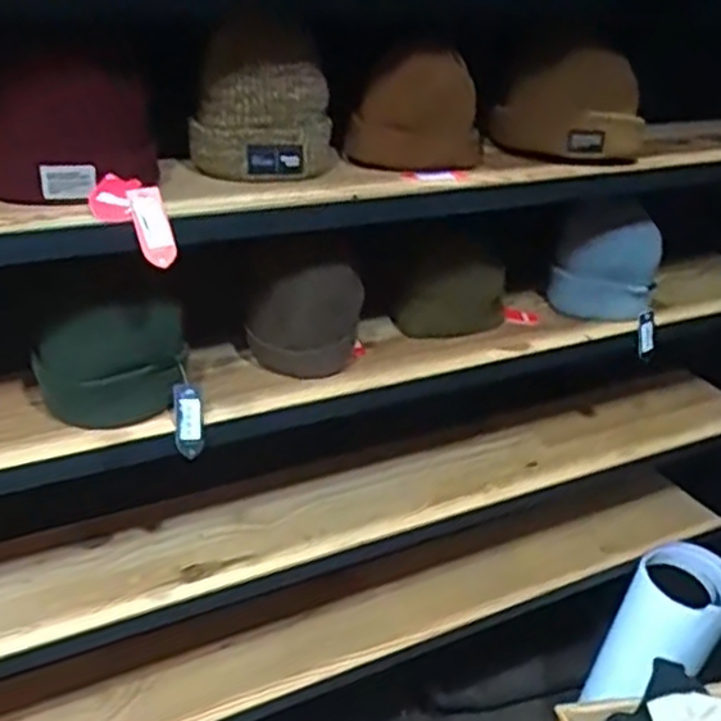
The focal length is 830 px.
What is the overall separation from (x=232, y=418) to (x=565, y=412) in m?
0.666

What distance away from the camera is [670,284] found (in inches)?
48.79

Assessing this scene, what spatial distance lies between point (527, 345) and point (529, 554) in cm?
45.9

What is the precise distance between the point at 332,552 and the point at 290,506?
3.77 inches

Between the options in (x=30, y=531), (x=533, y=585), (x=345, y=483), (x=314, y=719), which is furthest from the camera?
(x=314, y=719)

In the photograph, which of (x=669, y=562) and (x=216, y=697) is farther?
(x=669, y=562)

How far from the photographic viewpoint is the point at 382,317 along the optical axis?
1029mm

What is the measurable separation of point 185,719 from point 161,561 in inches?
9.25

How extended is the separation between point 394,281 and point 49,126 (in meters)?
0.400

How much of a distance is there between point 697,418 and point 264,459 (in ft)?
2.277

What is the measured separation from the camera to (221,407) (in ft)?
2.881

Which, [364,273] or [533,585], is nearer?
[364,273]

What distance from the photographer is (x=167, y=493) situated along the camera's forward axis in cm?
105.8

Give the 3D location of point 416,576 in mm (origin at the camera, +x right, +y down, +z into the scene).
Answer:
(88, 343, 1303)

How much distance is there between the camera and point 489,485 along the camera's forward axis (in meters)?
1.154

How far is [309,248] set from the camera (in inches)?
32.84

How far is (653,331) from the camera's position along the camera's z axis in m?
1.110

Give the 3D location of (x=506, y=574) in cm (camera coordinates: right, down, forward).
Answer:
(23.0, 33.8, 129.9)

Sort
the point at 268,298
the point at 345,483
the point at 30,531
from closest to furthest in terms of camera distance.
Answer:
the point at 268,298
the point at 30,531
the point at 345,483

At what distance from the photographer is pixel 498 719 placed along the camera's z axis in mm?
1728

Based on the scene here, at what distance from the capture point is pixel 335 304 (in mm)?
923

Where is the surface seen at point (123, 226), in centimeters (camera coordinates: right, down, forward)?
(-20.7, -11.7, 72.8)

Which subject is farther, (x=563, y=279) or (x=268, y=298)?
(x=563, y=279)
